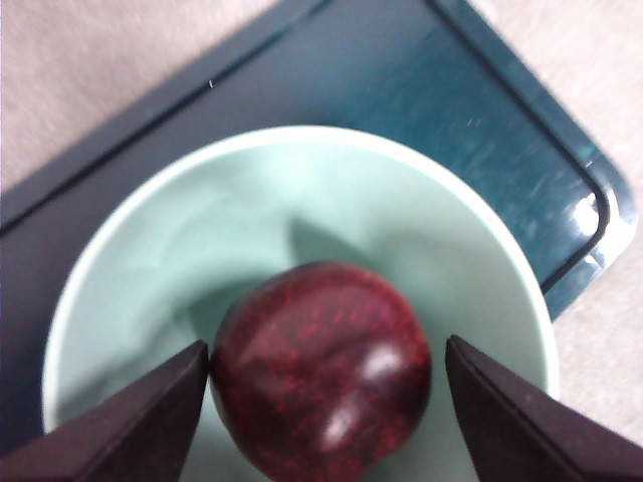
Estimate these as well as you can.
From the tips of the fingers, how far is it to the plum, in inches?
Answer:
1.1 inches
